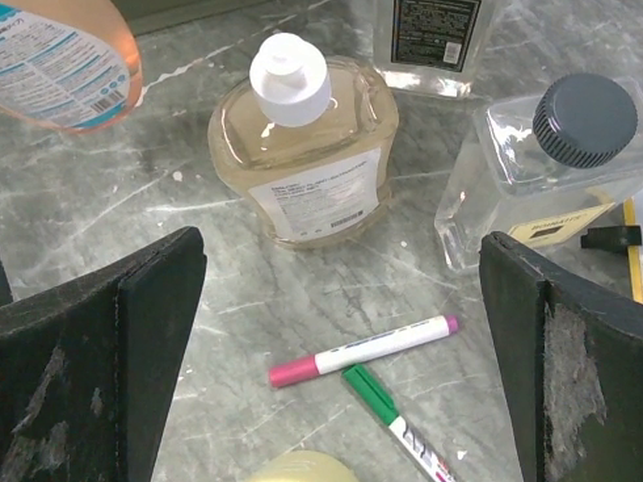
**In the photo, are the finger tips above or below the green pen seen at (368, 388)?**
Above

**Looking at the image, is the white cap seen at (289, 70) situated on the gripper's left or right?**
left

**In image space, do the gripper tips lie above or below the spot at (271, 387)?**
Above

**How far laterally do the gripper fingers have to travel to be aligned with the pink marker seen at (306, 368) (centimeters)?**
left: 3.1

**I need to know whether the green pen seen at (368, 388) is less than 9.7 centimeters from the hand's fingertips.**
No

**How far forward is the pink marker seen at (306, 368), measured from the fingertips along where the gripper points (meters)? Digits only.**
0.029

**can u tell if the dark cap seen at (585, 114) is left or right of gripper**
right

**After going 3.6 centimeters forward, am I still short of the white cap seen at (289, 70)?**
Yes

